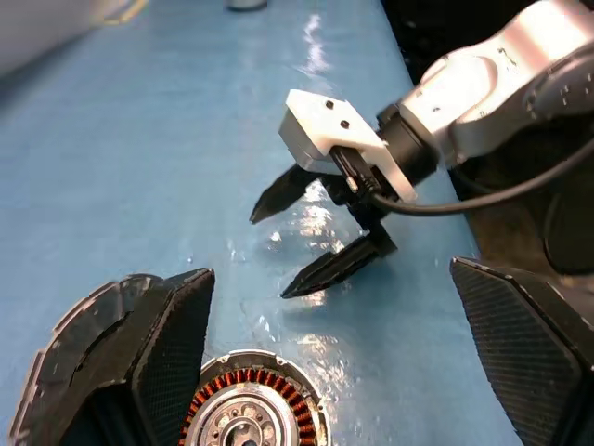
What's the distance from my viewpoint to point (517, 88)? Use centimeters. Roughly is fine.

It's 20 centimeters away.

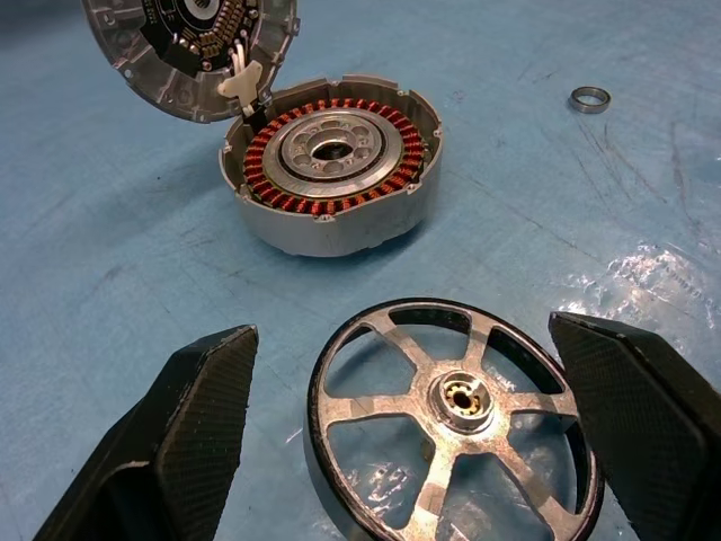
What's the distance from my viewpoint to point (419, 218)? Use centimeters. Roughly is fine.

It's 19 centimeters away.

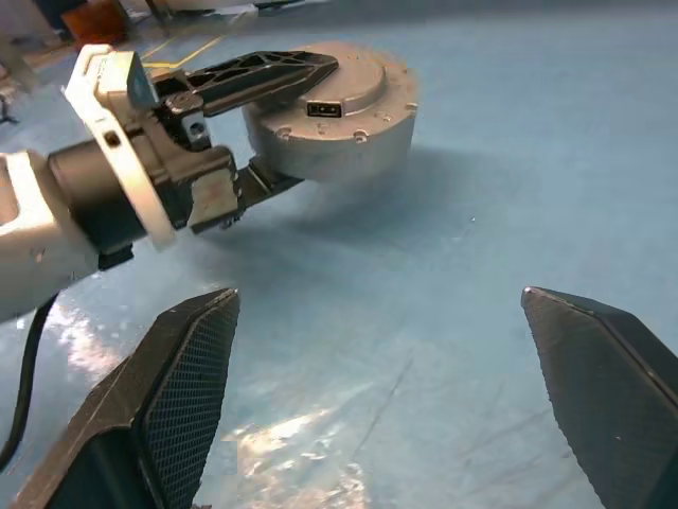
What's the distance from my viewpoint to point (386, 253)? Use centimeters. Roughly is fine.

It's 23 centimeters away.

